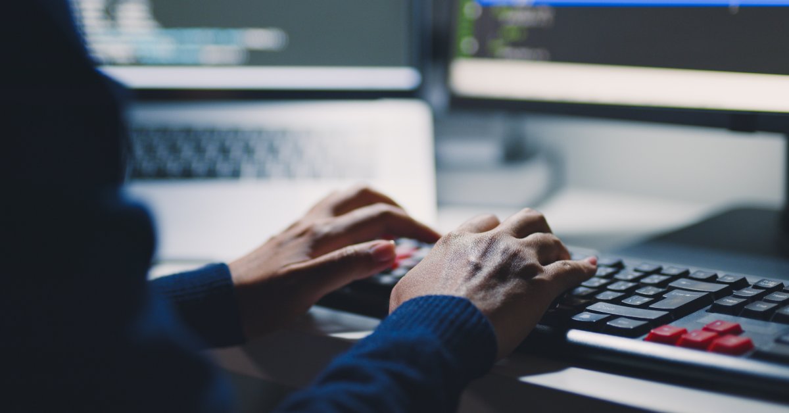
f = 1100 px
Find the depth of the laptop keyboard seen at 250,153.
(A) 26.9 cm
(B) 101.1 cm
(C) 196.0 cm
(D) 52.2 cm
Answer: B
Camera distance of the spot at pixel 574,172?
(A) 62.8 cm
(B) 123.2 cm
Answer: B
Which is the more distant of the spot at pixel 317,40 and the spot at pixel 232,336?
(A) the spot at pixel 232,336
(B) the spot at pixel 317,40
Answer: B
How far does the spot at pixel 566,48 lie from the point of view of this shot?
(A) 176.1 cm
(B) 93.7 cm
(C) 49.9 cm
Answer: B
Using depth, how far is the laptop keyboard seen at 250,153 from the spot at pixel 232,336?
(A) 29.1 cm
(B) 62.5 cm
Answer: A
